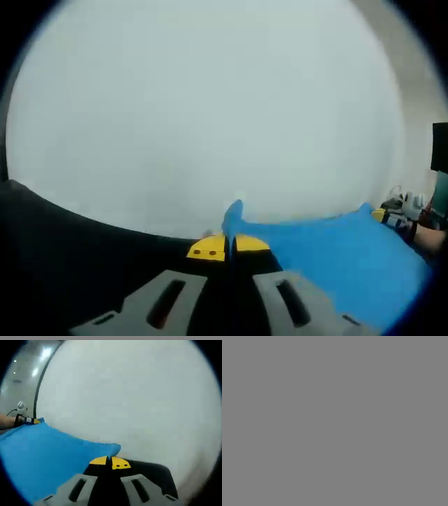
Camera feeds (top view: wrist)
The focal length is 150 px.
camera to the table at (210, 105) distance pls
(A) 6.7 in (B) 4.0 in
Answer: A
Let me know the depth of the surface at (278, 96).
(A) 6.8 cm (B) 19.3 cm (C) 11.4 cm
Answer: B
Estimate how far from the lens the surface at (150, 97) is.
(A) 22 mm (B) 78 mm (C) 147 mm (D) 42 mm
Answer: C
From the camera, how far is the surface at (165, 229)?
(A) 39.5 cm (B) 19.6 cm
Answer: B
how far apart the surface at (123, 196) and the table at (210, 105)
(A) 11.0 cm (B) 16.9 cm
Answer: B
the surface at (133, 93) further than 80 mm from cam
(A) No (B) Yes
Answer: B
